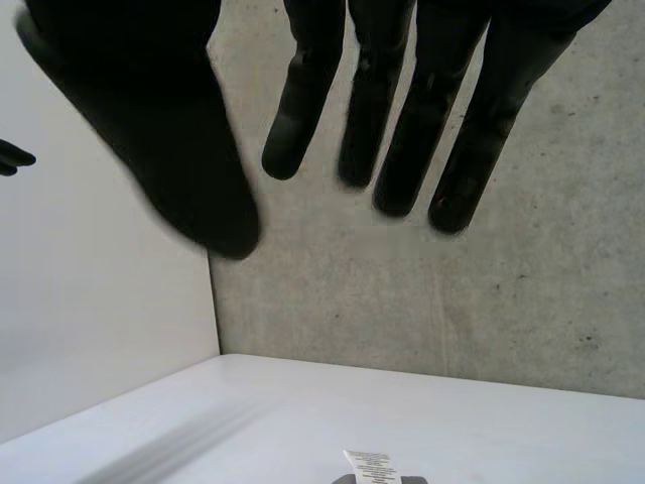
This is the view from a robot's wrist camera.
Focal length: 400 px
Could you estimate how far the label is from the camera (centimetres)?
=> 34.1 centimetres
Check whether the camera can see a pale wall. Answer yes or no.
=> yes
